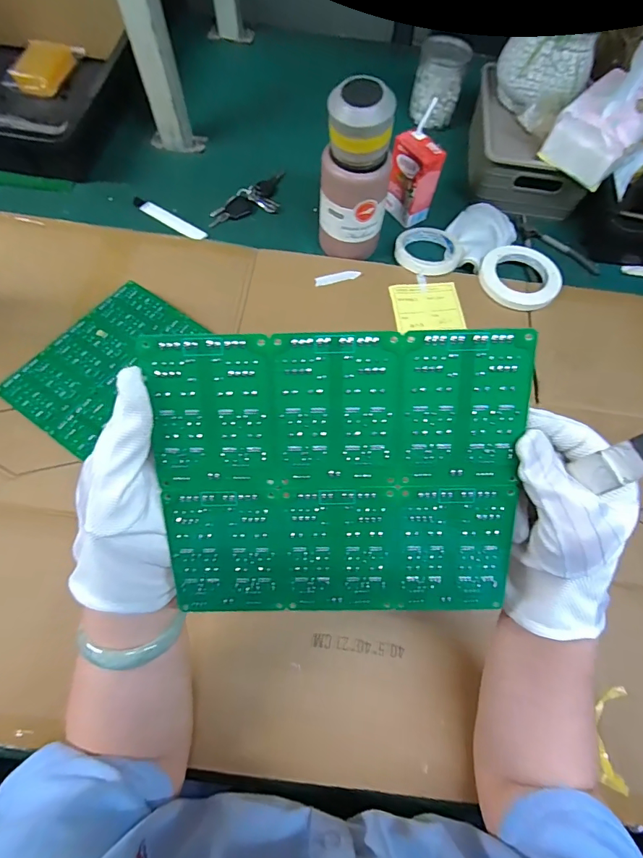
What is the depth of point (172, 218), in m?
0.629
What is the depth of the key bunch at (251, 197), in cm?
65.5
